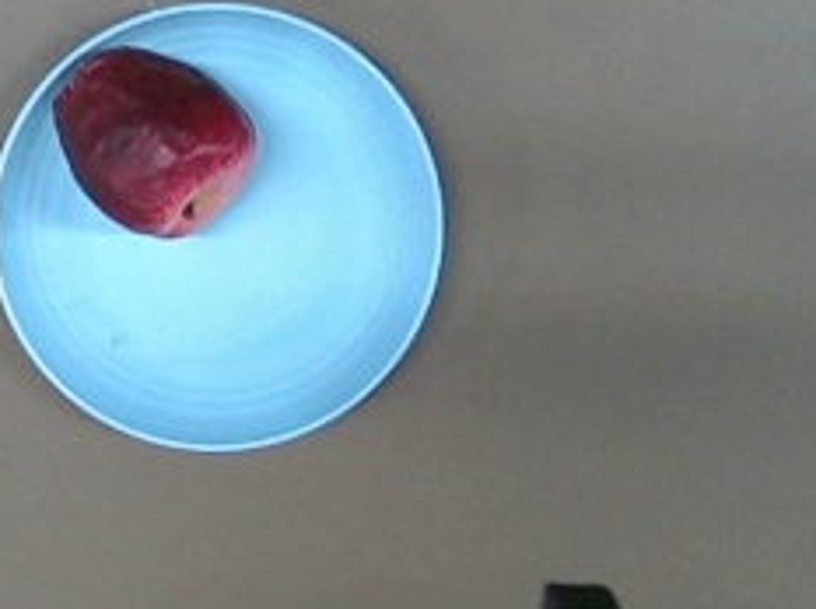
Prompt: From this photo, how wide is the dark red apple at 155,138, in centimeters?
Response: 8.3 cm

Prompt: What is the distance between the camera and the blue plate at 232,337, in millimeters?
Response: 622 mm

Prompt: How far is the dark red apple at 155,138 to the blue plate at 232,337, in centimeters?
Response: 12.2 cm

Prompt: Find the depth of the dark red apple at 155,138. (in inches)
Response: 21.5 in

